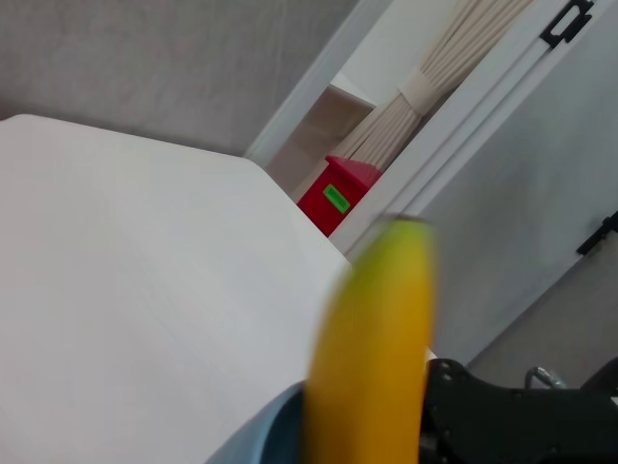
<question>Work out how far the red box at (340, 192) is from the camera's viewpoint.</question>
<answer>Roughly 170.3 centimetres</answer>
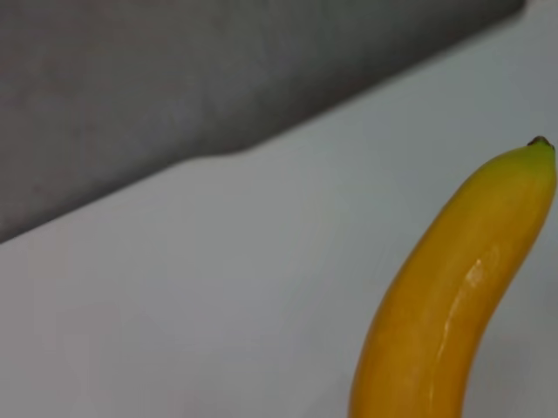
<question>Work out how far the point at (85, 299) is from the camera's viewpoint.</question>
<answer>Roughly 32.1 centimetres</answer>
